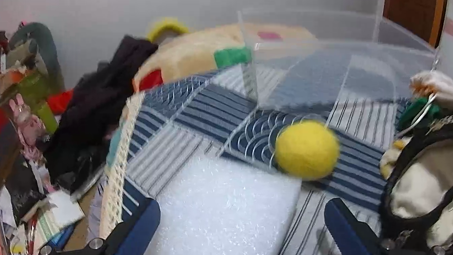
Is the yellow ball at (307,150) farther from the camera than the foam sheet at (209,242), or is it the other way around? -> The yellow ball is deeper.
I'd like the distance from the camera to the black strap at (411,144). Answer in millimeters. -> 123mm, roughly.
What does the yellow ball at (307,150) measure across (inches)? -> It's about 1.9in across.
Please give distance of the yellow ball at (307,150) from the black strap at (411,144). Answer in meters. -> Somewhere around 0.089m.
